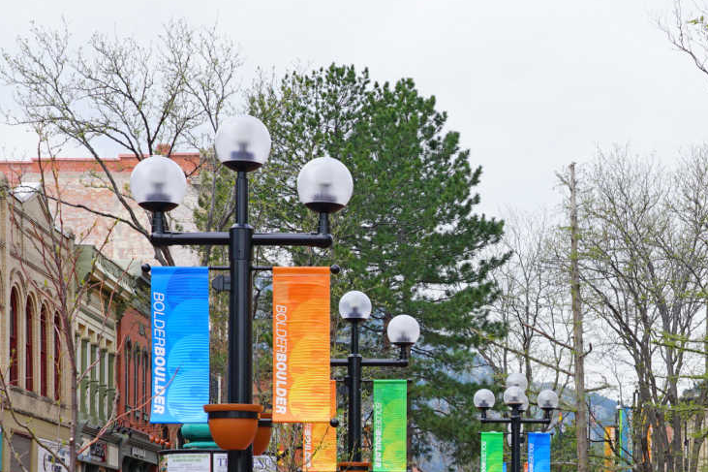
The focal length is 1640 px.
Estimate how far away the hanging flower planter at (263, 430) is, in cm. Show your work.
Edges: (269, 411), (257, 455)
Real size ~ 38.6 cm
Apparent size = sqrt((269 - 257)**2 + (455 - 411)**2) = 46 px
Depth = focal length * real size / apparent size = 1640 * 38.6 / 46 = 1376.2 cm
